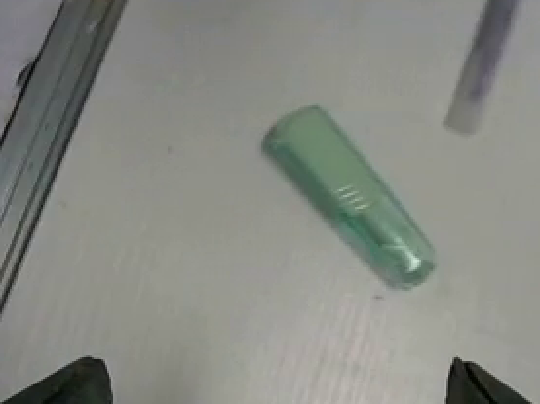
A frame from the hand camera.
Question: If the grey pen at (484, 59) were pushed straight toward the green tube at (305, 141), which way would it move from the camera's view, left or right?
Answer: left

Question: If I nudge the green tube at (305, 141) closer to the grey pen at (484, 59), which way does it travel in the photo, left or right?
Answer: right

Question: With pixel rows counted downward from the top edge, which has the smaller row number, the grey pen at (484, 59) or the green tube at (305, 141)?
Answer: the grey pen

